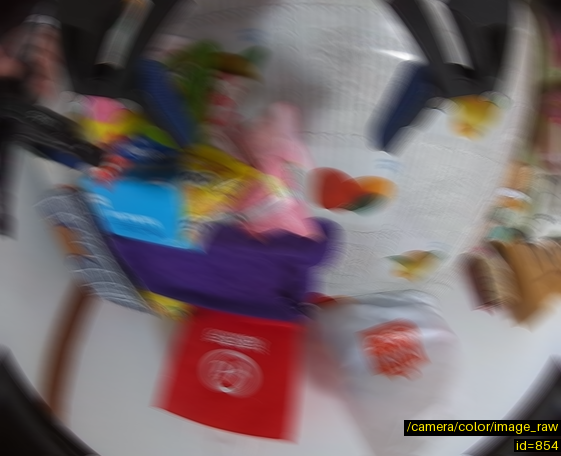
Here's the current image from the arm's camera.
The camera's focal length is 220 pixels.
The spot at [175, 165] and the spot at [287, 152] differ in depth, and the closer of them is the spot at [287, 152].
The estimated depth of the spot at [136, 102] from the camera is 6.1 centimeters.
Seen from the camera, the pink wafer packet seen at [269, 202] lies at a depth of 18.3 centimeters.
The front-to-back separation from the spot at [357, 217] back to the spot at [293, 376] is 4.6 centimeters.
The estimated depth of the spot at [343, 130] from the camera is 17.9 centimeters.
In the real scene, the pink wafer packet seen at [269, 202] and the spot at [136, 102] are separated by 13.4 centimeters, point to point.
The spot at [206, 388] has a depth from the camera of 25.6 centimeters.
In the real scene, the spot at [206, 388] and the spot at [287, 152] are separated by 38.2 centimeters, point to point.
